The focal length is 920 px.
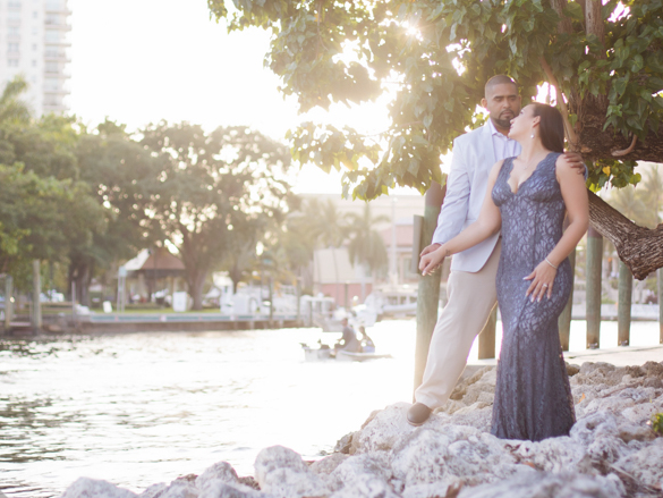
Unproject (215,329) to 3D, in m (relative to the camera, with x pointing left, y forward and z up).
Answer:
(6.13, 49.07, -4.25)

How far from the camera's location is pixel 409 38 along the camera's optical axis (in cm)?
834

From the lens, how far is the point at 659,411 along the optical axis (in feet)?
19.5

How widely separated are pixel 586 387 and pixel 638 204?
5743cm

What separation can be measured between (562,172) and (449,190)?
0.93m

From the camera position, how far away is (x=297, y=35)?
28.4 feet

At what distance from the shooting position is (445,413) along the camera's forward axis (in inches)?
299

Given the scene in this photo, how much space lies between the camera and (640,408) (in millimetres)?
6250

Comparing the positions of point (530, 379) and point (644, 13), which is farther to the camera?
point (644, 13)

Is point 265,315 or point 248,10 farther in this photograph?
point 265,315

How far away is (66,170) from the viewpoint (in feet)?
153

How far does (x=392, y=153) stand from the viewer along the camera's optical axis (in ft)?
26.5

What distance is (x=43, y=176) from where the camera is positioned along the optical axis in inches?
1779

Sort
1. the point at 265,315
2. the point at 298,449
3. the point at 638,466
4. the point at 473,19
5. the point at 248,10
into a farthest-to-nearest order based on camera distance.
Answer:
the point at 265,315, the point at 298,449, the point at 248,10, the point at 473,19, the point at 638,466

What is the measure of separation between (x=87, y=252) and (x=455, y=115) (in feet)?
141

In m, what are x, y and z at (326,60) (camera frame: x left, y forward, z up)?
(0.04, 8.63, 1.77)

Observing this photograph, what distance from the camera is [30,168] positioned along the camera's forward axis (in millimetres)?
44825

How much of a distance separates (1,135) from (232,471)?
40.8 m

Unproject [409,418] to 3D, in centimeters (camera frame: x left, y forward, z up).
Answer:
(-48, 573, -104)

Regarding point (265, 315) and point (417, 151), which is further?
point (265, 315)

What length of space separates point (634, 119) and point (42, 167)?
137 ft

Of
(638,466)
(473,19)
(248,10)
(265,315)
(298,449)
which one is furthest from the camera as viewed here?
(265,315)

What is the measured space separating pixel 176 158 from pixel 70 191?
37.0ft
